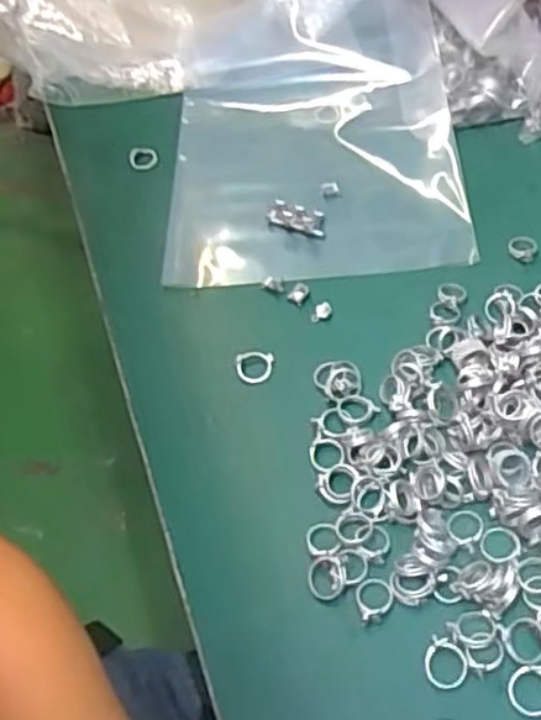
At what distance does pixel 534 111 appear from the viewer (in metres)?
0.622

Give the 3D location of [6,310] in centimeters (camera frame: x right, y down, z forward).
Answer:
(-49.6, -9.6, 158.4)

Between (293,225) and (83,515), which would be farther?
(83,515)

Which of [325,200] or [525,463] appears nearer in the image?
[525,463]

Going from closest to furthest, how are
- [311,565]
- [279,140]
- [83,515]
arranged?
[311,565] < [279,140] < [83,515]

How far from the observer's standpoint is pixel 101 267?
60.8 centimetres

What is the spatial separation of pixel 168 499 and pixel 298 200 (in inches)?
9.95

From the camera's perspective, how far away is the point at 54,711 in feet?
1.151

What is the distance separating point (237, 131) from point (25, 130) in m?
1.372

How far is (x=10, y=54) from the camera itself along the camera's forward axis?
2.481 ft

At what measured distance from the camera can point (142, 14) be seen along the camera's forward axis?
2.441 ft

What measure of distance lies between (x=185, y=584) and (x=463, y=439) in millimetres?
175

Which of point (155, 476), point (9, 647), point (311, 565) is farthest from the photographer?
point (155, 476)

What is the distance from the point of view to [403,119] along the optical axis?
2.099ft

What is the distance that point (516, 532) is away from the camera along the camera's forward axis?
43.5cm

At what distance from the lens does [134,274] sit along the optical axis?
23.38 inches

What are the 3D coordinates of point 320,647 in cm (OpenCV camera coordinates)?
(2.6, 14.6, 42.2)

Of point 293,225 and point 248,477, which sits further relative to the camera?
point 293,225

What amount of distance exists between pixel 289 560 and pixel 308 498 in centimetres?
3.7

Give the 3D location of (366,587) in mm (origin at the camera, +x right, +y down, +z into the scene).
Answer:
(51, 120, 434)

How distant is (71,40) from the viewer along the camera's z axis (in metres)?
0.732

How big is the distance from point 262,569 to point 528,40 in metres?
0.467

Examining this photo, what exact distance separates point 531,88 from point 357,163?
15.6 centimetres
